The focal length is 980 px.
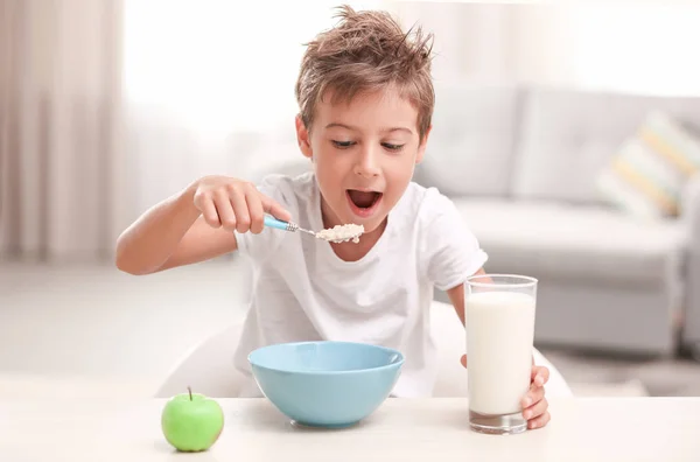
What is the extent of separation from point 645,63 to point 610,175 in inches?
66.1

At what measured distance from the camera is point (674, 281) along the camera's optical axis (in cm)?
345

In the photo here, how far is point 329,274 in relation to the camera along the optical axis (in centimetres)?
163

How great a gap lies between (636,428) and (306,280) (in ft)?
2.13

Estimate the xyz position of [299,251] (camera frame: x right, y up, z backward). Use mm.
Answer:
(-84, -34, -1627)

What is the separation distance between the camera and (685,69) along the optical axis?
550 cm

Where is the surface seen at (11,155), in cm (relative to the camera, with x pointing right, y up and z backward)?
(-198, 44, -575)

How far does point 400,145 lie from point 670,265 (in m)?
2.25

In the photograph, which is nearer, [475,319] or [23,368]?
[475,319]

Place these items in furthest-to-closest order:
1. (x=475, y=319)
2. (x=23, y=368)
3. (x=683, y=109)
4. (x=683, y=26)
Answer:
(x=683, y=26) → (x=683, y=109) → (x=23, y=368) → (x=475, y=319)

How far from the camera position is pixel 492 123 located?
175 inches

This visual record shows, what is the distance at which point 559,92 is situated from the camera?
4.41 m

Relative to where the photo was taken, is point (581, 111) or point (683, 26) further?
point (683, 26)

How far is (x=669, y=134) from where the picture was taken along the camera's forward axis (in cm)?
408

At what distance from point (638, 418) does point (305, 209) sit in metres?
0.68

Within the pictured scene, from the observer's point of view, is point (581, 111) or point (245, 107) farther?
point (245, 107)

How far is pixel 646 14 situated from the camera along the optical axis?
551 cm

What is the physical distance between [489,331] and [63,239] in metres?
4.96

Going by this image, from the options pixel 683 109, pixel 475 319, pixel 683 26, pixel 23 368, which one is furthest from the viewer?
pixel 683 26

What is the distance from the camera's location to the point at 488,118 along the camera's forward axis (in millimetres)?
4438

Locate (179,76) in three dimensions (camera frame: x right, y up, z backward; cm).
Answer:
(-98, 88, -563)

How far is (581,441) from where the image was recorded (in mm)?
1089

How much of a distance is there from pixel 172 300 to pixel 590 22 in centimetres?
285
